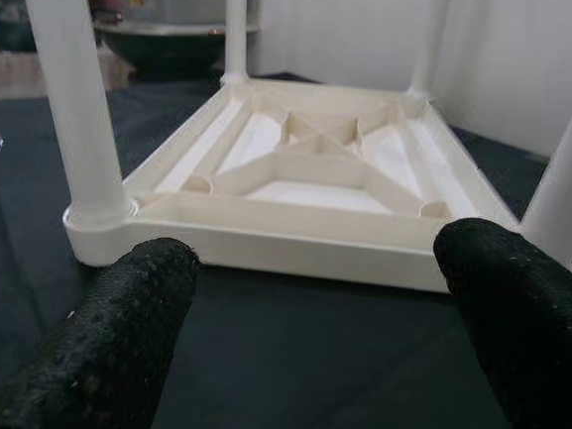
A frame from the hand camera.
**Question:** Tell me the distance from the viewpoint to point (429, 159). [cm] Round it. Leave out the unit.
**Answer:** 47

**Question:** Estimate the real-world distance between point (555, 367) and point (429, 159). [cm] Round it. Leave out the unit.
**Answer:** 44

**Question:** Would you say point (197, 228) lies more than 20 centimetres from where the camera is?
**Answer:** Yes.

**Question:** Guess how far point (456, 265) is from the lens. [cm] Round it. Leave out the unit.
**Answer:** 9

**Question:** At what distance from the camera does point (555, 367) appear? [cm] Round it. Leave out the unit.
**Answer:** 6

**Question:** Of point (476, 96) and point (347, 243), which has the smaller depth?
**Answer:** point (347, 243)

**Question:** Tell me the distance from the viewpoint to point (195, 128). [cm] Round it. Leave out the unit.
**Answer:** 48

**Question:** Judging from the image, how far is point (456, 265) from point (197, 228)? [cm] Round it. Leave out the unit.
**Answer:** 21

